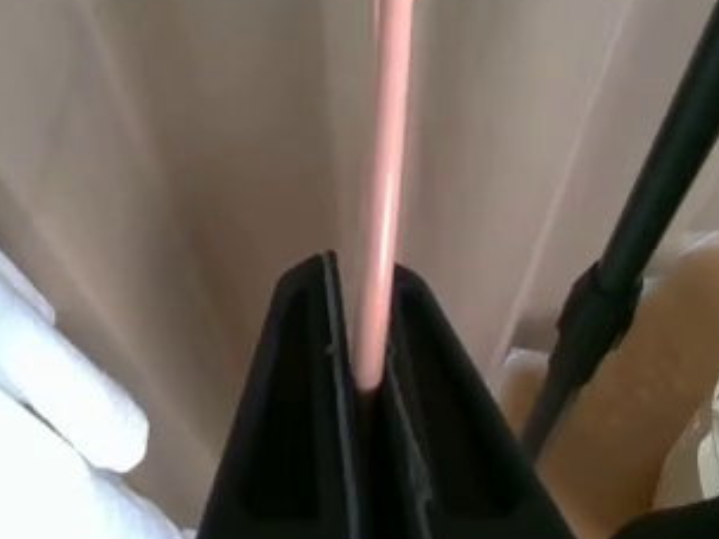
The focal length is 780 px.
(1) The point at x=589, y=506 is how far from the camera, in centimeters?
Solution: approx. 114.6 cm
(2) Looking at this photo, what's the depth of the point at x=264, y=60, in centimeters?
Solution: approx. 46.1 cm
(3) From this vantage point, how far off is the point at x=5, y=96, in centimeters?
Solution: approx. 34.6 cm
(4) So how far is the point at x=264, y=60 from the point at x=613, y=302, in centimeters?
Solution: approx. 23.9 cm
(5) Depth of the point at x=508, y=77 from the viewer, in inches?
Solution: approx. 25.7 in
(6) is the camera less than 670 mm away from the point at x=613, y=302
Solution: yes
